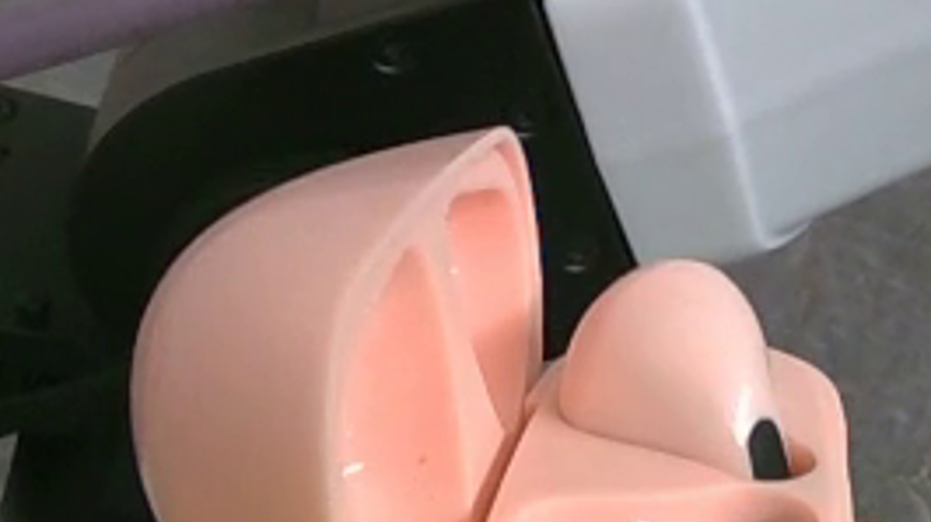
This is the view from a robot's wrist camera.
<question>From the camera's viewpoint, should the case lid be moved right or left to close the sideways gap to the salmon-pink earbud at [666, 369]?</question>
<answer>Right.</answer>
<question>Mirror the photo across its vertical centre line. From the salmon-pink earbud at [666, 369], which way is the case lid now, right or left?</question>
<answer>Right.</answer>
